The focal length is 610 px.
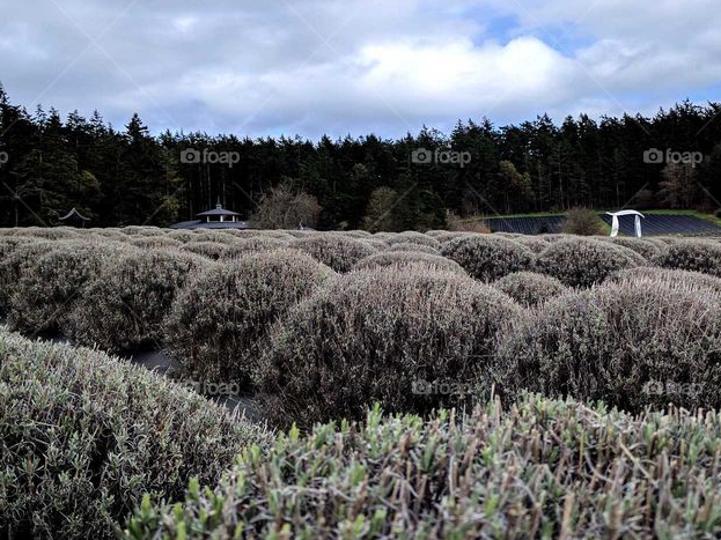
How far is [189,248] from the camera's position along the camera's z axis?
12.2 metres

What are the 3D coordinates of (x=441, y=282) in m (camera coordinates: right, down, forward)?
(0.76, 0.11, 5.67)

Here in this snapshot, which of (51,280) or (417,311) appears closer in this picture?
(417,311)

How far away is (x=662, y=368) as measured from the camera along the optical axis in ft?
12.7

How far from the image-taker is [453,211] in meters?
70.4

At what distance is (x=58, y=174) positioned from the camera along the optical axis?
56719 millimetres

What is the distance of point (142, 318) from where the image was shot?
878 cm

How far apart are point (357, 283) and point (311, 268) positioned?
79.4 inches

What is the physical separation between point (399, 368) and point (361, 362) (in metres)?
0.32

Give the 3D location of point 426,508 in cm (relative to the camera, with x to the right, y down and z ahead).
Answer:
(18, 64, 170)

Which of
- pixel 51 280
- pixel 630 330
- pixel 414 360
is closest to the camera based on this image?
pixel 630 330

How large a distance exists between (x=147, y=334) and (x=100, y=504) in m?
5.75

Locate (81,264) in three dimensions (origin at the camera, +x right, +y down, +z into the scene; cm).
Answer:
(-458, -12, 1068)

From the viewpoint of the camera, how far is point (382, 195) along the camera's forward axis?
63.0m

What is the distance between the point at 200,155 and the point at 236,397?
75469 millimetres

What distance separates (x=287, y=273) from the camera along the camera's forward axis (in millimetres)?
7422

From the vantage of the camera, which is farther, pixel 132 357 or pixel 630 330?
pixel 132 357

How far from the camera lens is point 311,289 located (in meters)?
7.14

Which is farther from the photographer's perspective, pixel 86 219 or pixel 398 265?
pixel 86 219

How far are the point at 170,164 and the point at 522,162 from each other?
42673mm

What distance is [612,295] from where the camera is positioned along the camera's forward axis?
4440mm

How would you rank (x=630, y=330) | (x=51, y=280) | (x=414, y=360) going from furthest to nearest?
(x=51, y=280) > (x=414, y=360) > (x=630, y=330)

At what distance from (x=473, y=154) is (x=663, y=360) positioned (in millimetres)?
70683
